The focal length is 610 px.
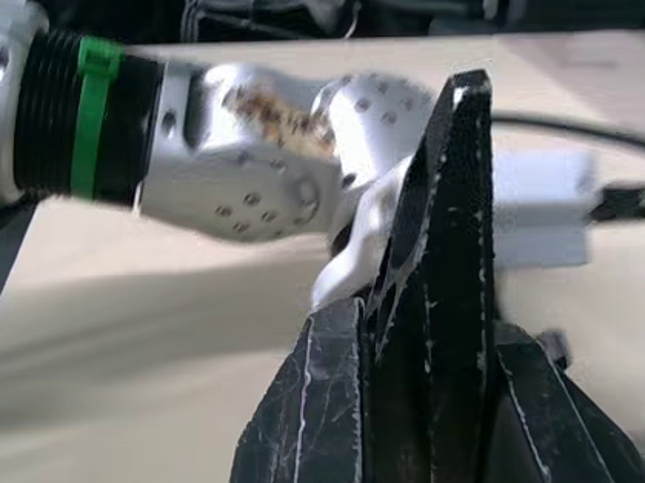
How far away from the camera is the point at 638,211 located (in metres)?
0.145

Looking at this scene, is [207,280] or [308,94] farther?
[207,280]

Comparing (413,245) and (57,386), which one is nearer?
(413,245)

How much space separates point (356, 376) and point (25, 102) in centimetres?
16.7

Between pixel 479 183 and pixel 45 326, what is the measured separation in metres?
0.245

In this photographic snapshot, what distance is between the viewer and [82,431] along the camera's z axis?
0.219m

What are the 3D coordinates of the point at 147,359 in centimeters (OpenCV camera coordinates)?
(-6.9, 4.7, 24.8)

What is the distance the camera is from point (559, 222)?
12.4 centimetres

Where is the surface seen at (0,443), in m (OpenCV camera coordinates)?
(-0.109, 0.069, 0.215)

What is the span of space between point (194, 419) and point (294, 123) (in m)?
0.111

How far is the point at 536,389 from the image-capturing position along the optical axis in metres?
0.066

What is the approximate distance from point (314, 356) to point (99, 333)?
213 mm

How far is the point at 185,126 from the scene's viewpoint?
208 mm

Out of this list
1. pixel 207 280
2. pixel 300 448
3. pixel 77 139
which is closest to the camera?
pixel 300 448

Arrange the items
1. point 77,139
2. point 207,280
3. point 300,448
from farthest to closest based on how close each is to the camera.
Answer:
point 207,280, point 77,139, point 300,448

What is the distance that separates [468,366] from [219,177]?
6.11 inches

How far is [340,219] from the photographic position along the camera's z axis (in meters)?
0.223

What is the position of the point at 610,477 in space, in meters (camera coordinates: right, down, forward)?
(0.028, 0.023, 0.057)

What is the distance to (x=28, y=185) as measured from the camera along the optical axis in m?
0.210

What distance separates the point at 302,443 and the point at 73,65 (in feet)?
0.569

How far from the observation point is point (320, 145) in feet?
0.709

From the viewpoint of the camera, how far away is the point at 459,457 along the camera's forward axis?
7.0cm

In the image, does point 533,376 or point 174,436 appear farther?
point 174,436
